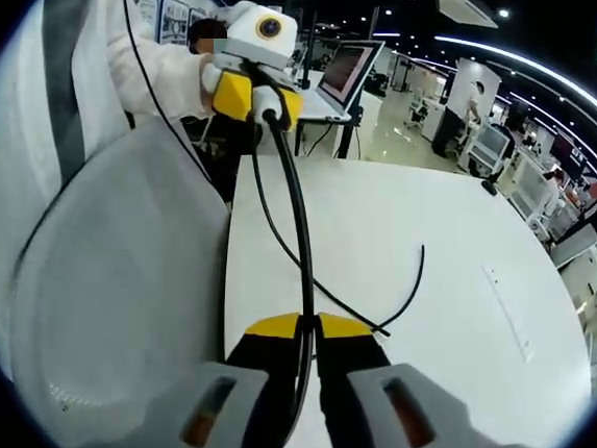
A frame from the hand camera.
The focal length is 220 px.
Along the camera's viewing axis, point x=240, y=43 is 15.8cm out.
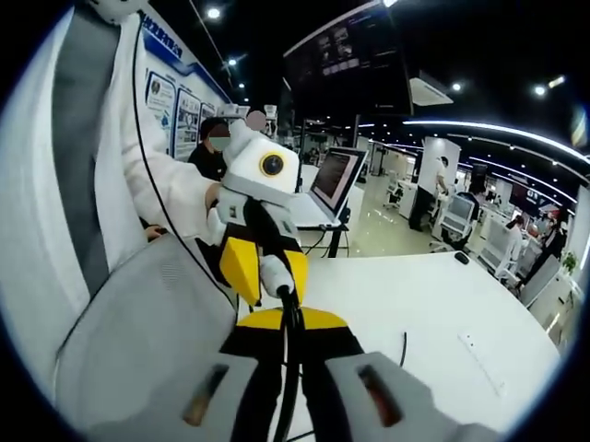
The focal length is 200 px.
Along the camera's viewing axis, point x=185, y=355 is 20.6cm out.
